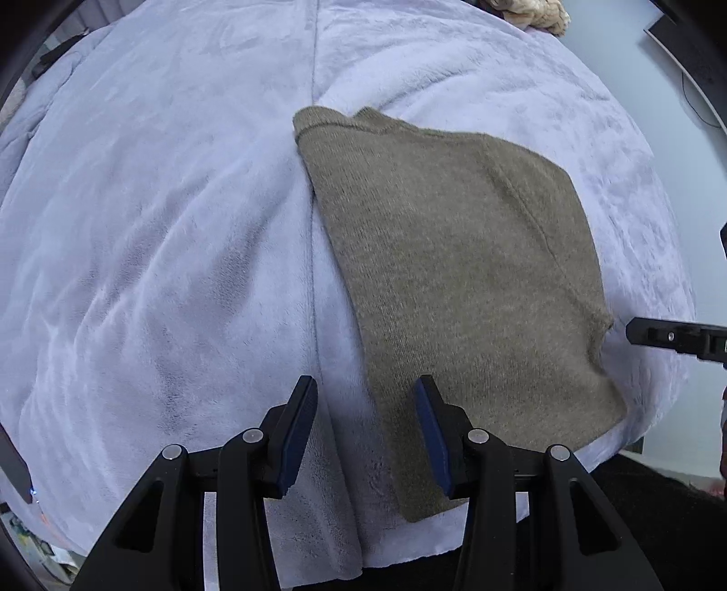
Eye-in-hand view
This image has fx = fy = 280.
Checking: how far is the spot at pixel (185, 410) from my camera right now?
A: 10.8 in B: 3.0 in C: 5.7 in
C
Along the optical axis, what's the offset from the spot at pixel (409, 222) to the spot at pixel (447, 90)?
A: 4.7 in B: 3.4 in
B
what is distance of the spot at pixel (345, 313) to the camera
A: 27.1 in B: 6.5 in C: 13.3 in
B
How long would a straight line from the spot at pixel (345, 313) to the spot at pixel (409, 222) be?
A: 0.5 in B: 2.5 in C: 1.5 in D: 0.9 in
B
